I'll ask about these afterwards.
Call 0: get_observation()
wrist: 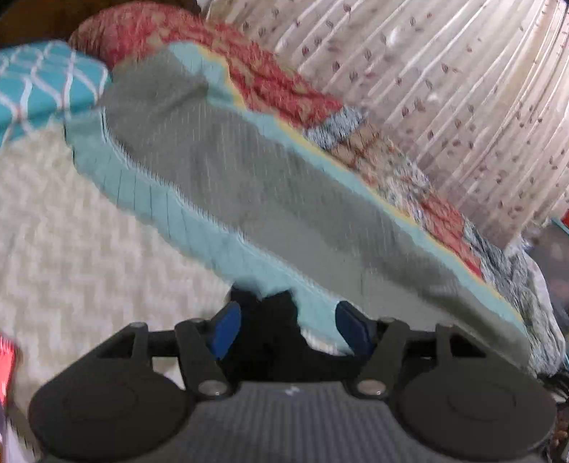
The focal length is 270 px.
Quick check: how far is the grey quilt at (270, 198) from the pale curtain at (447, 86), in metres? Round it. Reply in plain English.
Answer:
Going straight from the grey quilt at (270, 198) to the pale curtain at (447, 86) covers 1.02 meters.
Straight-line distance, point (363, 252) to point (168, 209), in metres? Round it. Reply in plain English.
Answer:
Straight-line distance, point (363, 252) to point (168, 209): 0.36 meters.
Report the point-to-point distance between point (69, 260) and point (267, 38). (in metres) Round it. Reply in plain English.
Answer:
The vector from point (69, 260) to point (267, 38) has a length of 1.16 meters.
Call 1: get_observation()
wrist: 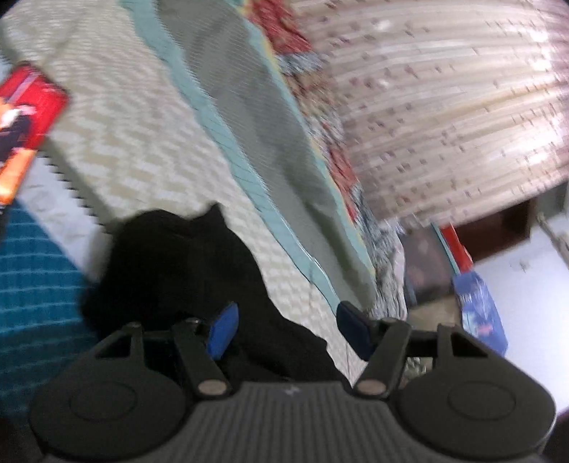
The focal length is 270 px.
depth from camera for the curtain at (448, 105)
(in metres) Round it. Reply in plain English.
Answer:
The curtain at (448, 105) lies at roughly 1.18 meters from the camera.
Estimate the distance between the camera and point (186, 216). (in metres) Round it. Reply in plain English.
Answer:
The camera sees point (186, 216) at a depth of 0.28 meters.
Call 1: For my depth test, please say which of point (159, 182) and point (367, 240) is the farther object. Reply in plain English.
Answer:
Ranking point (159, 182) and point (367, 240) by depth, the farther comes out as point (367, 240).
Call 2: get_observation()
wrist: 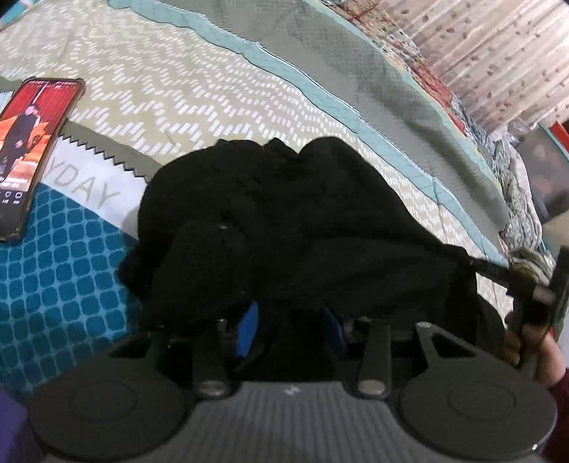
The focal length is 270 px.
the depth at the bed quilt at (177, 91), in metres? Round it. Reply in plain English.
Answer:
The camera is separated from the bed quilt at (177, 91) by 0.23 meters.
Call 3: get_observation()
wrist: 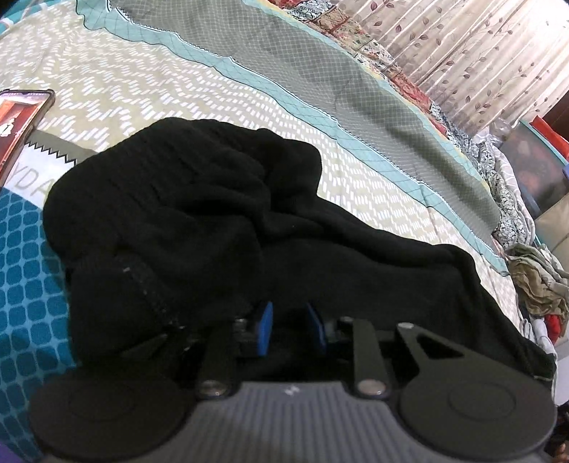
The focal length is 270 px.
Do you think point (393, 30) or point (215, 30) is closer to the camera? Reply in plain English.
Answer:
In this photo, of point (393, 30) and point (215, 30), the one closer to the camera is point (215, 30).
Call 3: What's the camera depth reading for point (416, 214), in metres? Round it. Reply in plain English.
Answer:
Looking through the camera, point (416, 214) is about 0.43 meters away.
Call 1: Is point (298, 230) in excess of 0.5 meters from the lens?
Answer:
yes
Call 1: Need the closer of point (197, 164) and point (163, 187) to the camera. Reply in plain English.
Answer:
In the depth comparison of point (197, 164) and point (163, 187), the closer one is point (163, 187).
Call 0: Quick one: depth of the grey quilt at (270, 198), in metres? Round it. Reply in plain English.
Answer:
Relative to the camera, the grey quilt at (270, 198) sits at a depth of 0.49 meters.
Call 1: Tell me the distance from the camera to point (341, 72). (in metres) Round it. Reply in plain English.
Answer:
The camera sees point (341, 72) at a depth of 1.14 meters.
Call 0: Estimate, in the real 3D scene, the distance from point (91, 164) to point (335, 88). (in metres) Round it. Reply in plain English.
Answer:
The segment joining point (91, 164) and point (335, 88) has a length of 0.98 meters.
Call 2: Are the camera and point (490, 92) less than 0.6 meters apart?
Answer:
no
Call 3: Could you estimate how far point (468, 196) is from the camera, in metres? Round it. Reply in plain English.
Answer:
The photo places point (468, 196) at a depth of 0.67 meters.
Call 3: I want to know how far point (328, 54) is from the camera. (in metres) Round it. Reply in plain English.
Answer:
The estimated depth of point (328, 54) from the camera is 0.52 meters.
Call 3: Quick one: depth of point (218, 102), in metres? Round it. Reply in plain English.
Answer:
Judging by eye, point (218, 102) is 0.28 meters from the camera.
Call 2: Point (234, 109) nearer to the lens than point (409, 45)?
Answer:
yes
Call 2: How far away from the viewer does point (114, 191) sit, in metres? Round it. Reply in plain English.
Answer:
Relative to the camera, point (114, 191) sits at a depth of 0.15 meters.
